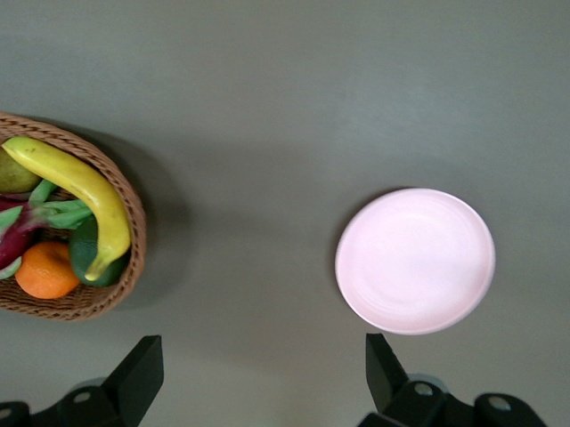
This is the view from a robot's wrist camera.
In the unaltered camera image, is the banana @ (81, 191) to the right or left of the gripper? Left.
Which of the image's two halves, left or right, should you print if you want the banana @ (81, 191) out of the print? Right.
